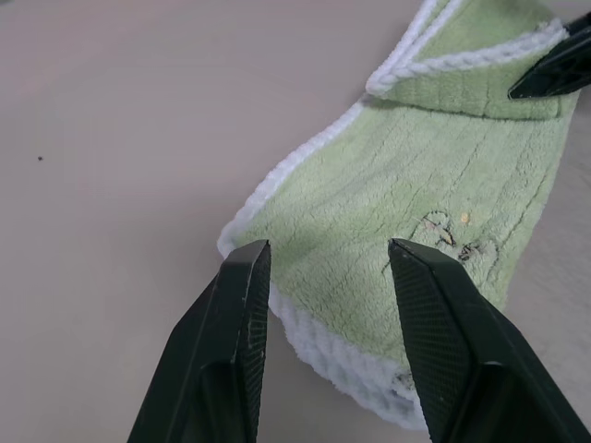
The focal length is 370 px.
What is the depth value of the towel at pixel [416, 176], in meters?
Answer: 0.174 meters
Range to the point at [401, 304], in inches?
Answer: 3.7 inches
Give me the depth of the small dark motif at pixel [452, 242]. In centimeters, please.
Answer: 15.0 centimeters
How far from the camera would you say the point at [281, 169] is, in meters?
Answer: 0.183 meters
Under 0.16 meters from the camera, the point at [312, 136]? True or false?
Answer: False
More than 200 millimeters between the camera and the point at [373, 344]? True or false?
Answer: False
